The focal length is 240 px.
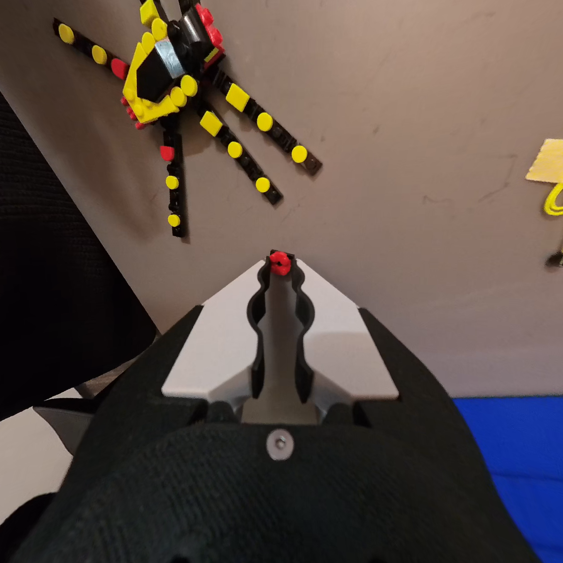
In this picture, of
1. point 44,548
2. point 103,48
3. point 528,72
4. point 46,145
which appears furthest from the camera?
point 46,145

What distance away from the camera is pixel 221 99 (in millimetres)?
131

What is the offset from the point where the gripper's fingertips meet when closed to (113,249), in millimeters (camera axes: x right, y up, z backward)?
(-147, 14, -54)

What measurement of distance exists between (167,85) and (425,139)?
12.7cm

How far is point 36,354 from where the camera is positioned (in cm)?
21.9

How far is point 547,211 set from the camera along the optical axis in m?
0.106

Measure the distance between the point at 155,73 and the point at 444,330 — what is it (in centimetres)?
21.1

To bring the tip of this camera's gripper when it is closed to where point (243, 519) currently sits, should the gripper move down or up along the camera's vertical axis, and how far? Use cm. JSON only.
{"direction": "down", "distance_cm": 5.5}

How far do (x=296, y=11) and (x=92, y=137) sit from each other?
153 millimetres

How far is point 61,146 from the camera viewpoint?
177mm

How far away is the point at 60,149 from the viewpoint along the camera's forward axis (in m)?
0.179

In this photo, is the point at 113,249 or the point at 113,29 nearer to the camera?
the point at 113,29

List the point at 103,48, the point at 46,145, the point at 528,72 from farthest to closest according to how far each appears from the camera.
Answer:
the point at 46,145 → the point at 103,48 → the point at 528,72

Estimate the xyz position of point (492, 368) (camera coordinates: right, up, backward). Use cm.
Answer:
(13.1, -5.4, -14.6)

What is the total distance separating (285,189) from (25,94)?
0.201m

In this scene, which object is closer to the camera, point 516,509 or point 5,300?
point 516,509

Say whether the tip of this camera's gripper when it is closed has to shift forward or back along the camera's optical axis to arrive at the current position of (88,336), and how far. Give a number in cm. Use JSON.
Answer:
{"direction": "forward", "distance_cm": 10.3}

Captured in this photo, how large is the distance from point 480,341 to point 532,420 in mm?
50

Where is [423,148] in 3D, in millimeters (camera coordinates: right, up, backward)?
(68, 64, -113)

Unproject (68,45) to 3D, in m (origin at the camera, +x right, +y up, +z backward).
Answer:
(-0.130, 0.144, -0.144)

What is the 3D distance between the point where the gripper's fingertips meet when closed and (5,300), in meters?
0.217

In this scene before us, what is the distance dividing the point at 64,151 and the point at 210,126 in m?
0.135

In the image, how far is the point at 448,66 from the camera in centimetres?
9.9

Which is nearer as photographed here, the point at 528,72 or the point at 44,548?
the point at 44,548

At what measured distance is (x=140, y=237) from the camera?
0.191 metres

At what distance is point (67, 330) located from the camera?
235 mm

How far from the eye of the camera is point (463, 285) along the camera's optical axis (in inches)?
5.21
